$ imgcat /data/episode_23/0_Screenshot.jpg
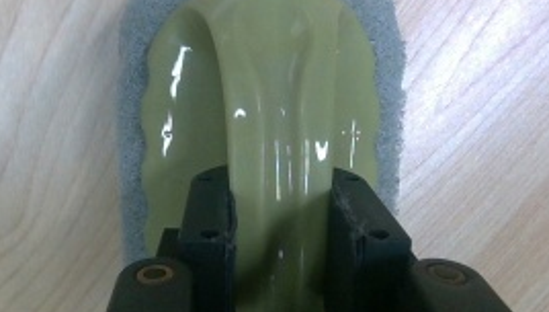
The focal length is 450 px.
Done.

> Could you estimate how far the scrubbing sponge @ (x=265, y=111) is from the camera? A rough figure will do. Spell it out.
four inches
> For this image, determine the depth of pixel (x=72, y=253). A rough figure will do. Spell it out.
six inches
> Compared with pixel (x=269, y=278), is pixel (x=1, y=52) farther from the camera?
yep
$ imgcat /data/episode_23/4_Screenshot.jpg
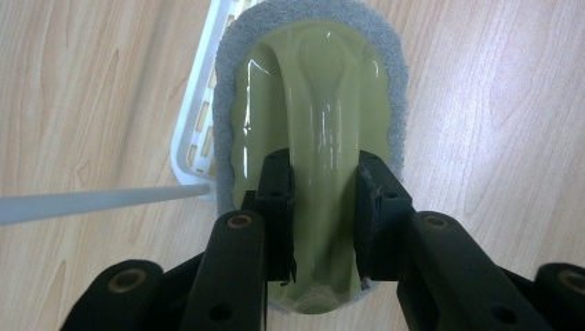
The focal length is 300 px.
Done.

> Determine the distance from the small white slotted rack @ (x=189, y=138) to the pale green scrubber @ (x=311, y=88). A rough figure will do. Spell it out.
six inches
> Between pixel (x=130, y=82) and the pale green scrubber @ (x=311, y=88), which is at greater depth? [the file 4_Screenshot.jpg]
pixel (x=130, y=82)
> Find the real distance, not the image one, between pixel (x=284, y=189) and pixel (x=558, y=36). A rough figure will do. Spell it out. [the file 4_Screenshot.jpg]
nine inches
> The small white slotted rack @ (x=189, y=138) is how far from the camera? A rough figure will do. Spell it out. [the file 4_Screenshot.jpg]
eight inches
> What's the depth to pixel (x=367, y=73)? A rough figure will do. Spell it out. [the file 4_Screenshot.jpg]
four inches
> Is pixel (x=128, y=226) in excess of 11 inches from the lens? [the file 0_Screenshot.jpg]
nope
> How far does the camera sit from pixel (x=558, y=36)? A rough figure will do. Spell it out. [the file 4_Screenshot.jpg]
seven inches
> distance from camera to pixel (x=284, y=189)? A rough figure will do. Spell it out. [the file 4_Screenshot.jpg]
three inches
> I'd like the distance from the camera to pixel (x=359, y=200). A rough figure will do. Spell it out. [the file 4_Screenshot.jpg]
four inches
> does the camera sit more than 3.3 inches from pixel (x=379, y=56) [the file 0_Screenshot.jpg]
yep
